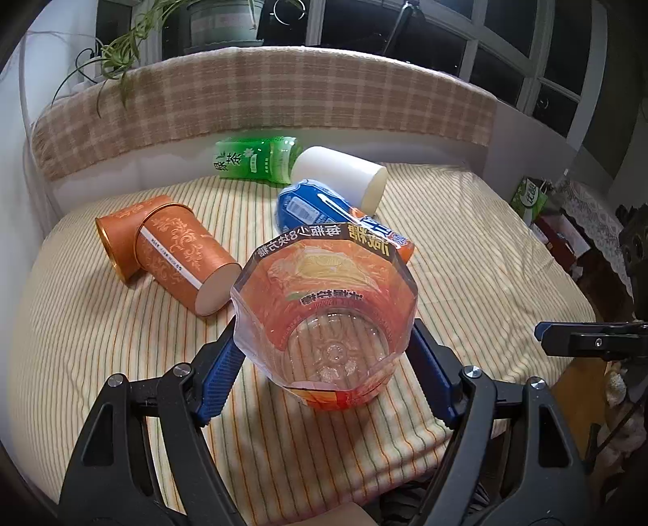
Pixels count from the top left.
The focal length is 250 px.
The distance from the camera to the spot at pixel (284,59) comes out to 259 mm.
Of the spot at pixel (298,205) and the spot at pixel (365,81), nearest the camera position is the spot at pixel (298,205).
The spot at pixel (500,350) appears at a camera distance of 185 mm.
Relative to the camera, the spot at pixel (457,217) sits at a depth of 320 mm.
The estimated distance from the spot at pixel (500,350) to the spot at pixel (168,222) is 316 mm.
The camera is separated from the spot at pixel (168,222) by 168 mm.
